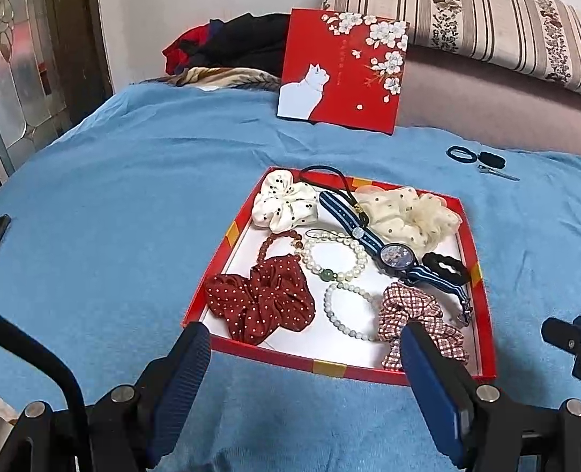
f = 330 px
Q1. From the viewpoint of this shot, is pixel (x=516, y=376) under 50 cm away?
A1. Yes.

Q2. Distance from pixel (x=516, y=376) to pixel (x=285, y=407), in centimeters?
A2. 21.5 cm.

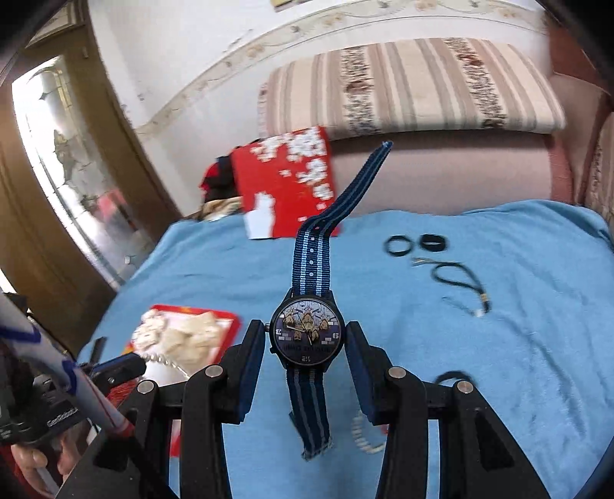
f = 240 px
Q3. From the viewpoint of this shot, is pixel (x=199, y=455) under 3 cm away?
A3. No.

Q4. Distance from pixel (x=199, y=455) to pixel (x=306, y=310), in centimeters?
A4. 8.6 cm.

